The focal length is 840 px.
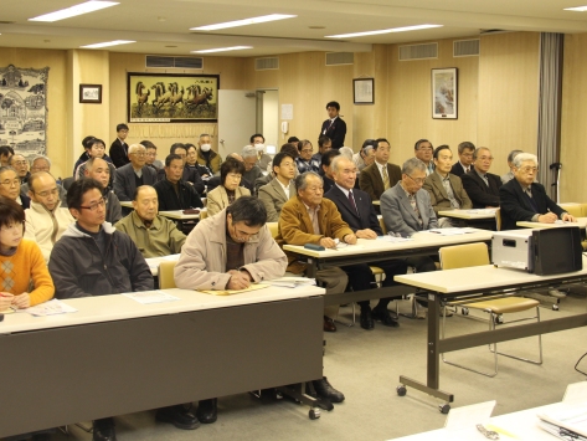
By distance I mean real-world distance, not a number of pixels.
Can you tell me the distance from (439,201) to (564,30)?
11.2ft

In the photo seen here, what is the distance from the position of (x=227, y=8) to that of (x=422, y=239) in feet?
13.7

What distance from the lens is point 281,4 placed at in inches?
356

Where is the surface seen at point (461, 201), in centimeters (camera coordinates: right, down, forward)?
(184, -20, 923)

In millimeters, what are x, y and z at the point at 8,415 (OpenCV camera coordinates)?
(-1332, 910, 3911)

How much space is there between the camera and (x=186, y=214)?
8.34 meters

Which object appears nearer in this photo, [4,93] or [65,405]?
[65,405]

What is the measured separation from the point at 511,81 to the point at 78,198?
8521 millimetres

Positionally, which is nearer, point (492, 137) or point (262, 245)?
point (262, 245)

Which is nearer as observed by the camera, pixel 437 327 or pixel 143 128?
pixel 437 327

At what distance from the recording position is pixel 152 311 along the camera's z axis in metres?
4.26

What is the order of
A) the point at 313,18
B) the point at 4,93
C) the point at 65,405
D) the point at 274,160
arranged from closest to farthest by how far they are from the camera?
the point at 65,405
the point at 274,160
the point at 313,18
the point at 4,93

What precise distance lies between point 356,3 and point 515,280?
5031 mm

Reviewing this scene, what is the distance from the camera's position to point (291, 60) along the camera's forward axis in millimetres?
16985

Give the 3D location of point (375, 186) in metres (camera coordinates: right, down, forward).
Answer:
(0.99, -0.40, 10.14)

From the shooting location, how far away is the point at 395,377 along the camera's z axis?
18.4ft

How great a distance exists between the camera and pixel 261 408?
4960 millimetres

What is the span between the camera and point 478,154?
963cm

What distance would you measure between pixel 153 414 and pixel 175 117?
13674 millimetres

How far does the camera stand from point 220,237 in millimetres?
4954

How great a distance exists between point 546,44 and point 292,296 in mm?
7897

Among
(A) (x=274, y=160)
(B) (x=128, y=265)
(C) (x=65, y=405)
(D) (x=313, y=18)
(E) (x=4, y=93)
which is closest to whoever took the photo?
(C) (x=65, y=405)

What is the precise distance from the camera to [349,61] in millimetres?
15439
